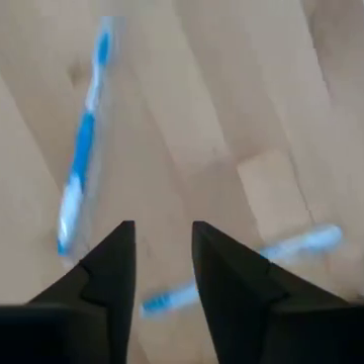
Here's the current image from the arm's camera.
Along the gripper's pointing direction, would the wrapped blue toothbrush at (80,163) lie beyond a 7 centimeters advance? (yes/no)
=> Yes
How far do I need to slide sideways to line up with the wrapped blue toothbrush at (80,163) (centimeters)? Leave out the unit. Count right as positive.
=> -5.6
